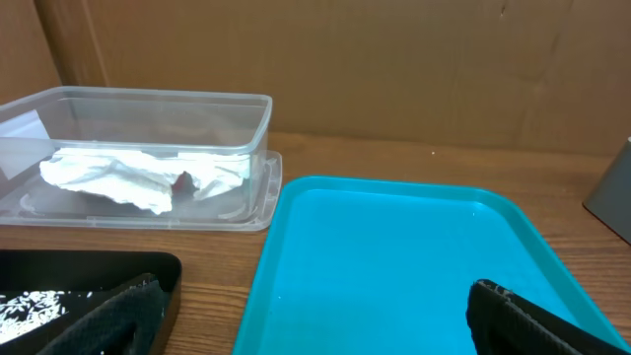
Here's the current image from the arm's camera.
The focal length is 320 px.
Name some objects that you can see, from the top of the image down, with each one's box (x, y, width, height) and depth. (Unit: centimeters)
clear plastic container: [0, 87, 282, 144], 49.9 cm
white cloth: [39, 148, 210, 67], 38.0 cm
blue plastic tray: [233, 177, 396, 178], 32.4 cm

